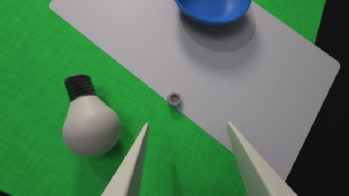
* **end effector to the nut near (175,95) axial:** 6 cm
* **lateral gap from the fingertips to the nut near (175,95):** left by 1 cm
